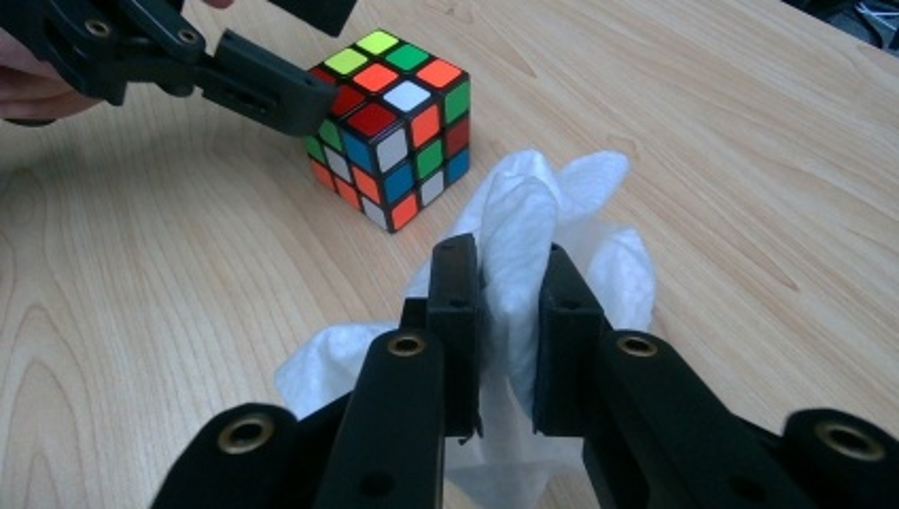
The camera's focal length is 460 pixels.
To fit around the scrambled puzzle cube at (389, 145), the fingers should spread 3 inches.
